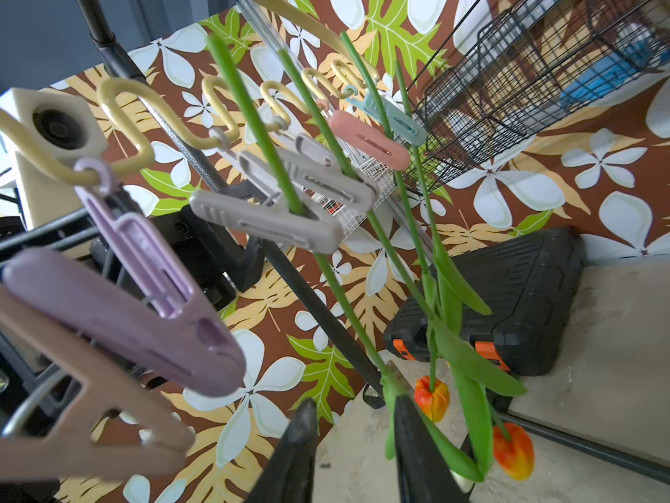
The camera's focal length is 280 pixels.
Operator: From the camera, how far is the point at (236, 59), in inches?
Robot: Estimated at 30.1 in.
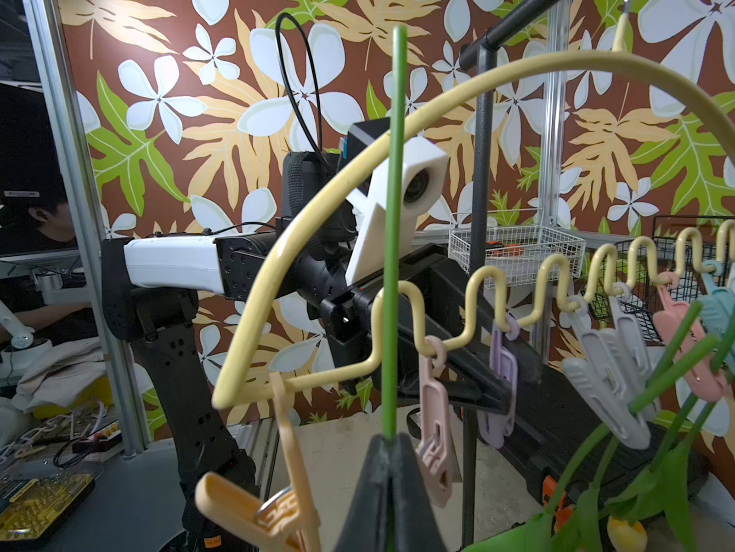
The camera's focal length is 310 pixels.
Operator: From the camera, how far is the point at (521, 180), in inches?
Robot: Estimated at 30.4 in.
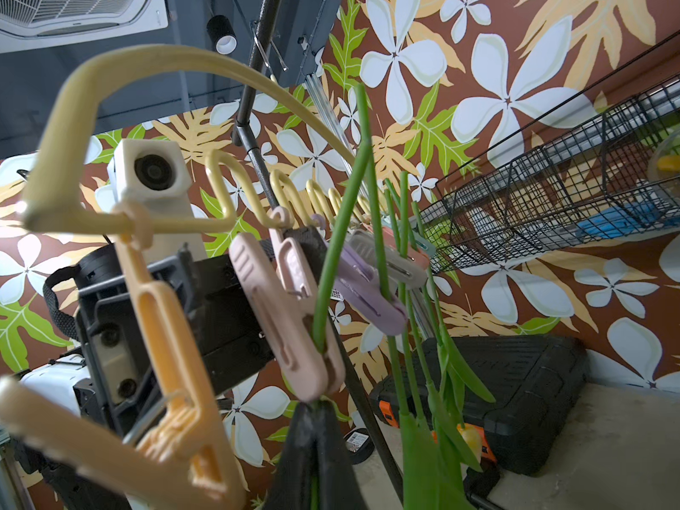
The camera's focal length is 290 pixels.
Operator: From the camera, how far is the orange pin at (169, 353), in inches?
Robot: Estimated at 3.0 in.
